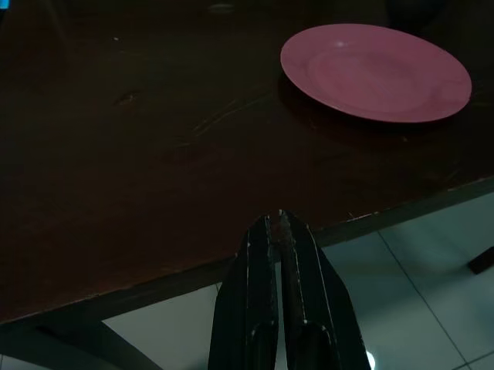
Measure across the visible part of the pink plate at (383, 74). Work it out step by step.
Real span ≈ 19.0 cm
Opposite edges: (282, 51), (470, 94)
Span in pixels = √((470 − 282)² + (94 − 51)²) = 193 px
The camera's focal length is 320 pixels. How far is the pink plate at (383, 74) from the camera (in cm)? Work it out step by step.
Distance = focal length × real span / span in pixels = 320 × 19.0 / 193 = 31.5 cm
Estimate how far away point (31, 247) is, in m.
0.204
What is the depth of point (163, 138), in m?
0.280
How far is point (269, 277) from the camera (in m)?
0.078
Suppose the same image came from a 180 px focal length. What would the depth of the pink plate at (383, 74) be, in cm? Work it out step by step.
Distance = focal length × real span / span in pixels = 180 × 19.0 / 193 = 17.7 cm
